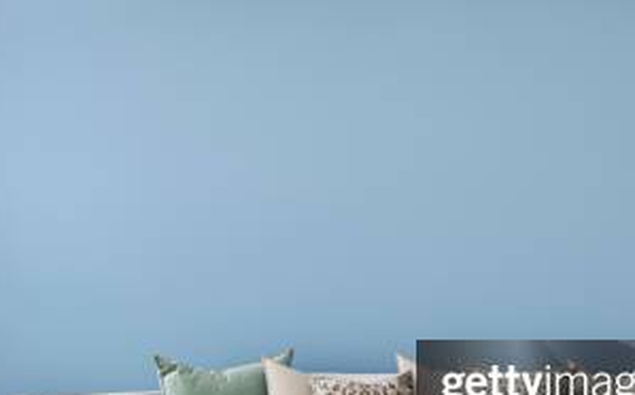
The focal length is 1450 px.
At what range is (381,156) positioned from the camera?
17.9ft

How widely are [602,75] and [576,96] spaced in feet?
0.38

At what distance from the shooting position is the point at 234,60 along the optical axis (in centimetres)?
569

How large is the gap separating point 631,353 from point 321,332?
3.81ft

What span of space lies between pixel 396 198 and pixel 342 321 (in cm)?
50

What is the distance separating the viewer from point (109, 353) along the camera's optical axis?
577cm

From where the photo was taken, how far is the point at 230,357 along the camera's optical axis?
5.58 metres

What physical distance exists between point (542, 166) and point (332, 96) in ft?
2.81

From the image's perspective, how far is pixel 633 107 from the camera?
16.8 feet

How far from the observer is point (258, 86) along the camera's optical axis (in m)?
5.64

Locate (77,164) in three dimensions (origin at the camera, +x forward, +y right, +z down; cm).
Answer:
(590, -98, -13)

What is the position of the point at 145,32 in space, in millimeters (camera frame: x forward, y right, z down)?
(5840, -690, -659)

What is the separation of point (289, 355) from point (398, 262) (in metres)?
0.54

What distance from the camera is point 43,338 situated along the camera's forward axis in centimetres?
589

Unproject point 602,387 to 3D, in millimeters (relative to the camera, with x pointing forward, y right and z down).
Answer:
(4870, 959, 640)

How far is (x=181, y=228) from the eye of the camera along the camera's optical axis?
5.70 meters

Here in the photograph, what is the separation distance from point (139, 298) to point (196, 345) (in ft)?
1.02

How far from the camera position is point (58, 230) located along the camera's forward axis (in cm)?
590
